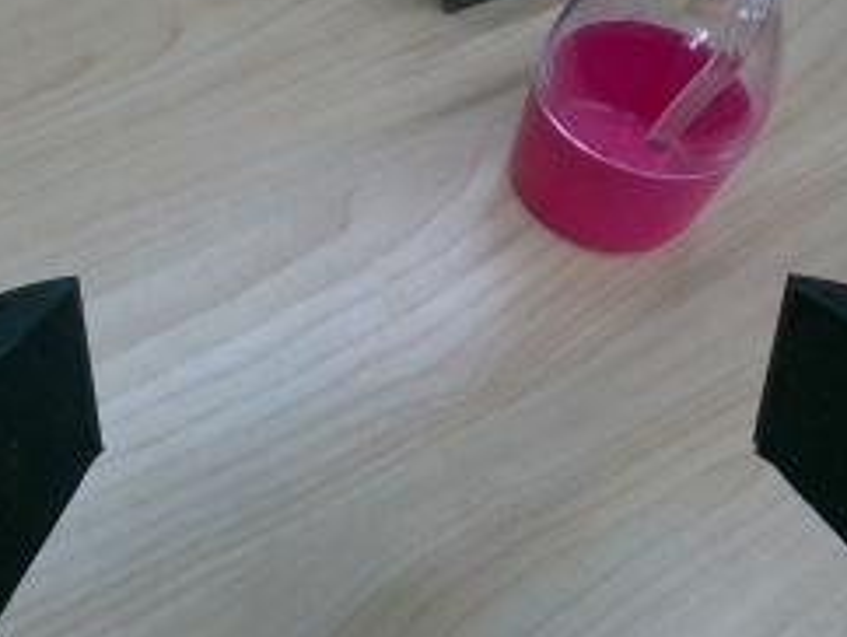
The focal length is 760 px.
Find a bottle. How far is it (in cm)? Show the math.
Pixel: (659, 71)
Edges: (559, 25), (774, 86)
Apparent size = √((774 − 559)² + (86 − 25)²) = 223 px
Real size ≈ 5.7 cm
Distance = focal length × real size ÷ apparent size = 760 × 5.7 ÷ 223 = 19.4 cm
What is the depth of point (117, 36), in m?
0.274
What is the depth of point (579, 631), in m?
0.179
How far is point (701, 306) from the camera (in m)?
0.229
